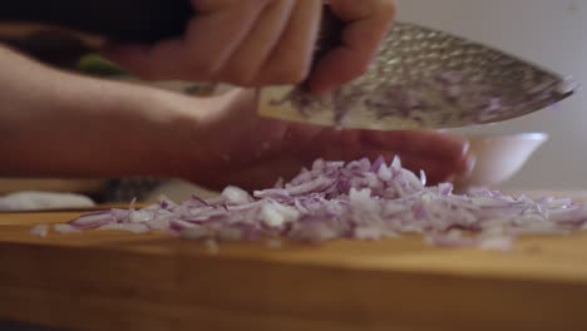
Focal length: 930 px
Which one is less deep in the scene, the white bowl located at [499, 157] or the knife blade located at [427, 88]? the knife blade
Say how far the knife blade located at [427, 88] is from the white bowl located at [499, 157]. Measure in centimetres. 12.7 cm
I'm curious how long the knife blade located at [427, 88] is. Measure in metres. 0.185 m
